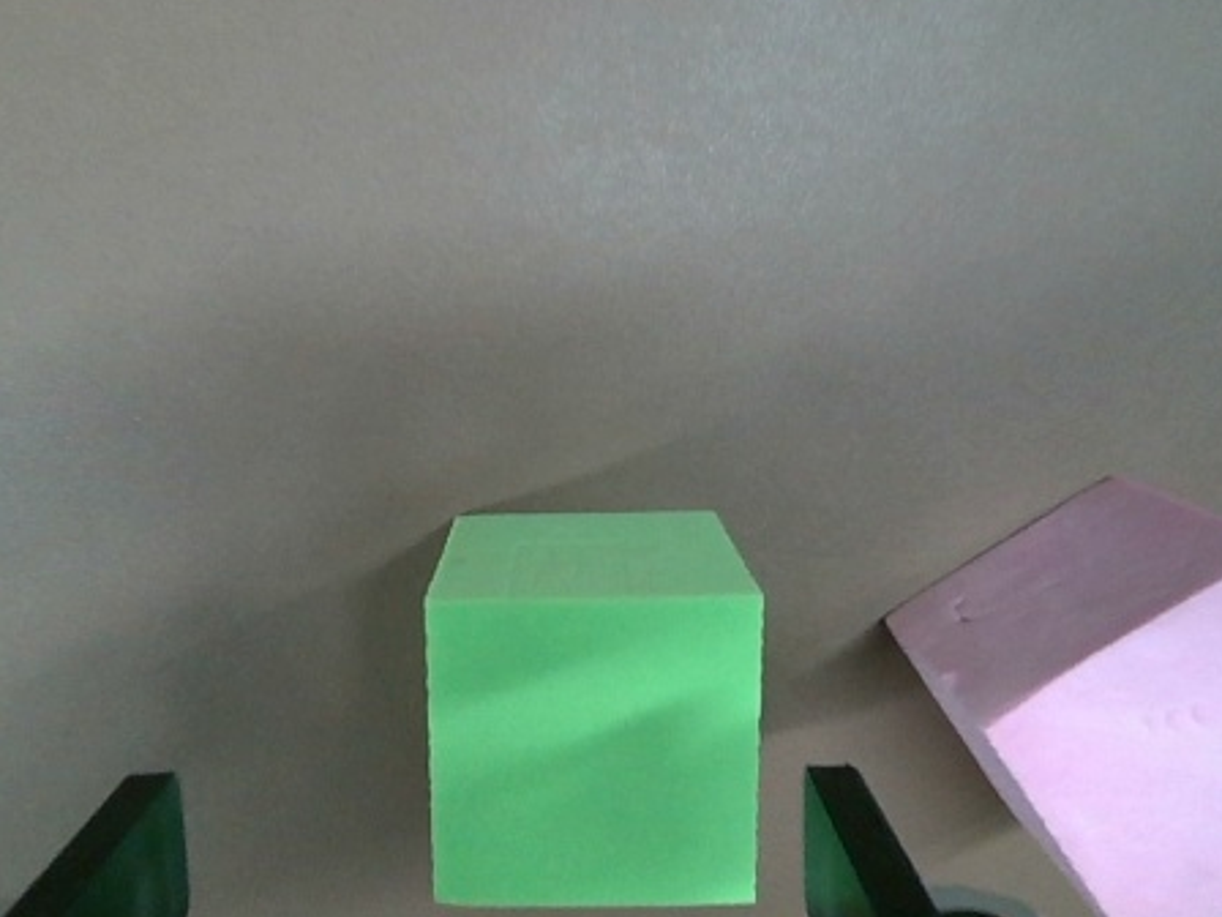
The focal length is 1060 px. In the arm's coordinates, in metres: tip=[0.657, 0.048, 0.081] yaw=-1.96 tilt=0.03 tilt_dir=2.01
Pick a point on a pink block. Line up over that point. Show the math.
Pink block: pixel (1160, 727)
Where the gripper would land: (506, 716)
Error right in the image ≈ 0.119 m
Error up in the image ≈ -0.005 m
Image right, in the arm's axes = (cos(yaw), sin(yaw)) = (cos(-1.96), sin(-1.96)) = (-0.379, -0.925)
Image up, in the arm's axes = (-sin(yaw), cos(yaw)) = (0.925, -0.379)
Move = error right × image right + error up × image up = 0.119 × (-0.379, -0.925) + (-0.005) × (0.925, -0.379) = (-0.050, -0.108) m
Target = tip + move = (0.657, 0.048) + (-0.050, -0.108) = (0.607, -0.060) m
Length of the move = √((-0.050)² + (-0.108)²) = 0.119 m
Lined up before moving (within 0.02 m)? 0.119 ≥ 0.02, so no
